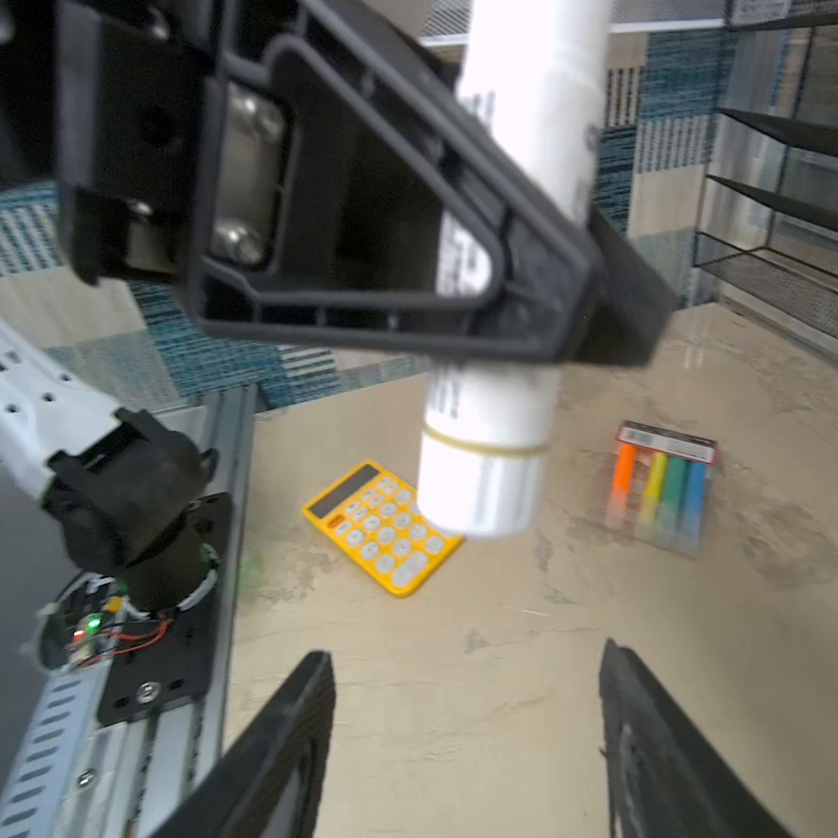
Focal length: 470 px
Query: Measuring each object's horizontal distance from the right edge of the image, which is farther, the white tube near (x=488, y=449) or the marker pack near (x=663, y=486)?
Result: The white tube
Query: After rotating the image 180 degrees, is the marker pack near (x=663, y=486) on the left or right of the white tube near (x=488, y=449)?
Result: Left
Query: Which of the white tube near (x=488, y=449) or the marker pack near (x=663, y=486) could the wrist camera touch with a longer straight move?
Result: The marker pack
